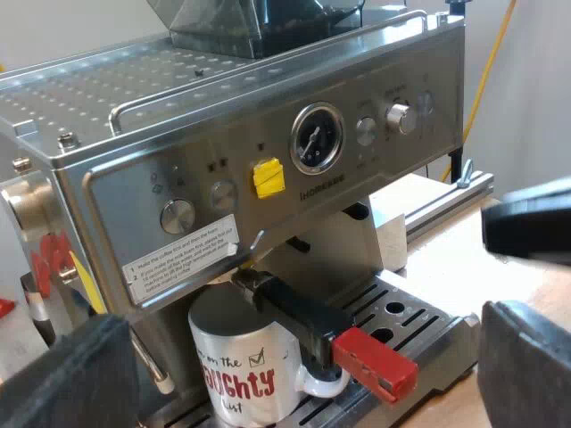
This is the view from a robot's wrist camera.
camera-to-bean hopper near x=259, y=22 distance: 0.363 meters
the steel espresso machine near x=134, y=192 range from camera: 0.267 meters
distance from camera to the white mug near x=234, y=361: 0.398 meters
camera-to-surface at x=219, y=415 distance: 0.443 meters
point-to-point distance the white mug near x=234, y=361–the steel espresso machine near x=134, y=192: 0.178 meters
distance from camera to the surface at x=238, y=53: 0.381 meters
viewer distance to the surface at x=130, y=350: 0.119 meters
